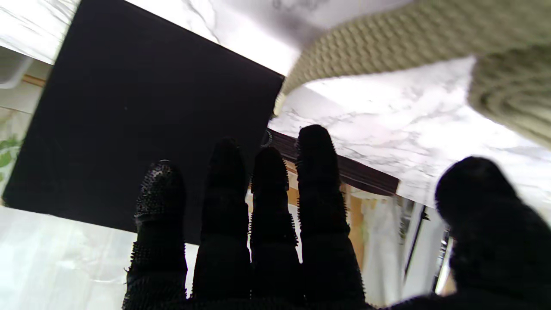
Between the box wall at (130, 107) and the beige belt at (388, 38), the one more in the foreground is the beige belt.
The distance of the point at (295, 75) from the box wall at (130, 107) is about 11.4 centimeters.
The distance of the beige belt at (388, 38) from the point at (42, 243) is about 65.1 centimeters.
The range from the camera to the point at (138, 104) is 15.4 centimeters.
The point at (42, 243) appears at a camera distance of 45.6 centimeters.
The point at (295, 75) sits 16.9 centimeters from the camera.
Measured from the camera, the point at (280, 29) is 13.6 centimeters away.
